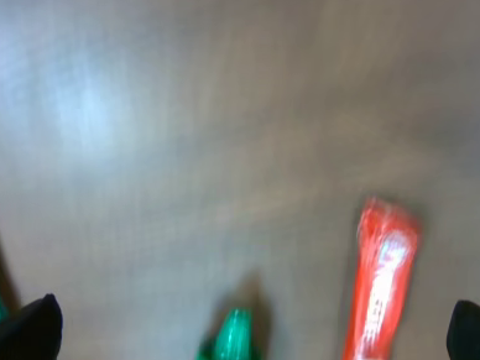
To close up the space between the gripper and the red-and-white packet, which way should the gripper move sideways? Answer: Right.
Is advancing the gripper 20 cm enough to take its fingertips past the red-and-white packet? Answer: Yes.
